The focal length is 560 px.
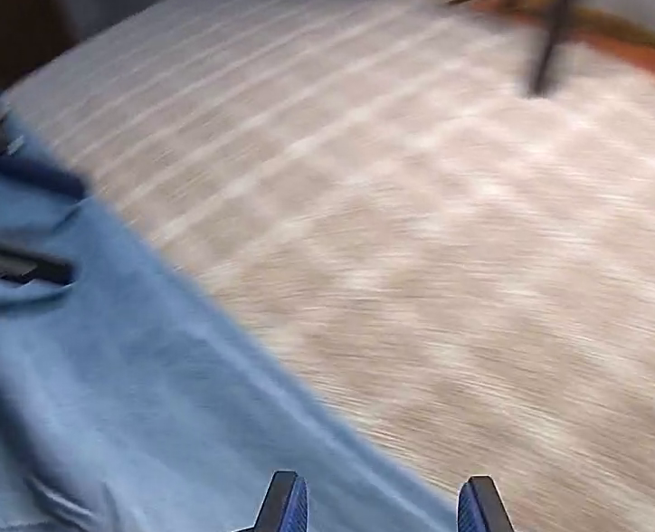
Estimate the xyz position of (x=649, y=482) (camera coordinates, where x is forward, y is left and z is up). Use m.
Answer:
(0.144, -0.100, -0.066)

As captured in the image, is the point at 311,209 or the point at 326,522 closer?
the point at 326,522

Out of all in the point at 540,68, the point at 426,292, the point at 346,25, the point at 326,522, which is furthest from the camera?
the point at 346,25

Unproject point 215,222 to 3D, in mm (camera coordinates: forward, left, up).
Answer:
(255, 52, 21)

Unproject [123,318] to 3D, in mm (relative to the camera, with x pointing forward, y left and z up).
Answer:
(218, 84, -20)

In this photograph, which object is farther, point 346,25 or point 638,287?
point 346,25

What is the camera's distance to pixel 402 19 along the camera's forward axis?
383mm

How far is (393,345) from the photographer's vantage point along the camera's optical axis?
19.5 cm

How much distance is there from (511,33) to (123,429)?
0.335 metres

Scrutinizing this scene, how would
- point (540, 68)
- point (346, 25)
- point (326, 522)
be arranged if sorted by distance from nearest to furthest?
point (326, 522), point (540, 68), point (346, 25)

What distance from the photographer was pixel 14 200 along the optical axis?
11.70 inches

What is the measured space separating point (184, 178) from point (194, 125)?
0.055m

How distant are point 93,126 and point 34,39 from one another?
1.386 meters

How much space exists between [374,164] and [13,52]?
5.072 feet

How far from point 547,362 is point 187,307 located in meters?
0.137

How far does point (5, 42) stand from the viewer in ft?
4.314

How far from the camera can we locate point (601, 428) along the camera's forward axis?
160 mm

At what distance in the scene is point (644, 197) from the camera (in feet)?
0.739

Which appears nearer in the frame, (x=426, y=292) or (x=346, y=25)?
(x=426, y=292)

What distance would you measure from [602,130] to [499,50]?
0.334 feet

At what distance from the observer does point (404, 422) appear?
6.84 inches

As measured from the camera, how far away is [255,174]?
27.5cm

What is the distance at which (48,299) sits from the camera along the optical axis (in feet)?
0.762
